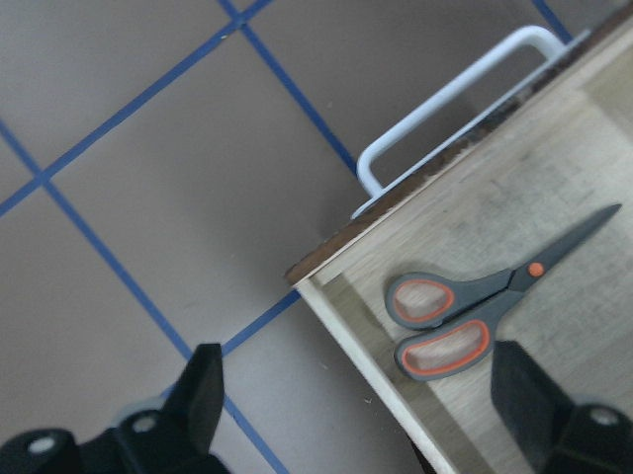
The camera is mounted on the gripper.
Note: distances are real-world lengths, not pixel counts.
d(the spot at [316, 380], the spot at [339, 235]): 23.1 cm.
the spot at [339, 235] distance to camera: 26.4 cm.
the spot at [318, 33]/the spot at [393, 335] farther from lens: The spot at [318, 33].
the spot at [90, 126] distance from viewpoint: 45.1 cm.
